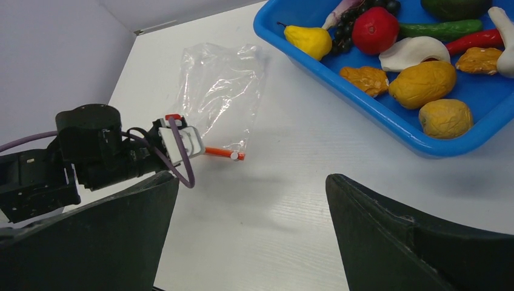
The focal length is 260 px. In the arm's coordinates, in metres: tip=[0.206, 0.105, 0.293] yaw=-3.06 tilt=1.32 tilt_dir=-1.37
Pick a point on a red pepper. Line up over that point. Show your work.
Red pepper: pixel (486, 39)
Where the gripper would land: (340, 229)
Gap right in the image ≈ 0.239 m
Gap up in the image ≈ 0.244 m
Image right, in the arm's axes = (cos(yaw), sin(yaw)) = (cos(-3.06), sin(-3.06)) = (-0.997, -0.082)
Image up, in the arm's axes = (-sin(yaw), cos(yaw)) = (0.082, -0.997)
Move = gap right × image right + gap up × image up = 0.239 × (-0.997, -0.082) + 0.244 × (0.082, -0.997) = (-0.218, -0.263) m
New position = tip + move = (0.206, 0.105) + (-0.218, -0.263) = (-0.012, -0.158) m
Distance to move = √((-0.218)² + (-0.263)²) = 0.342 m
Lined up to begin with (within 0.02 m)? 0.342 ≥ 0.02, so no
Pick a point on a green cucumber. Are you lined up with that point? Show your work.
Green cucumber: pixel (447, 31)
Where the gripper would land: (340, 229)
Gap right in the image ≈ 0.200 m
Gap up in the image ≈ 0.278 m
Image right, in the arm's axes = (cos(yaw), sin(yaw)) = (cos(-3.06), sin(-3.06)) = (-0.997, -0.082)
Image up, in the arm's axes = (-sin(yaw), cos(yaw)) = (0.082, -0.997)
Move = gap right × image right + gap up × image up = 0.200 × (-0.997, -0.082) + 0.278 × (0.082, -0.997) = (-0.177, -0.294) m
New position = tip + move = (0.206, 0.105) + (-0.177, -0.294) = (0.029, -0.189) m
Distance to move = √((-0.177)² + (-0.294)²) = 0.343 m
Lined up (within 0.02 m)? 0.343 ≥ 0.02, so no
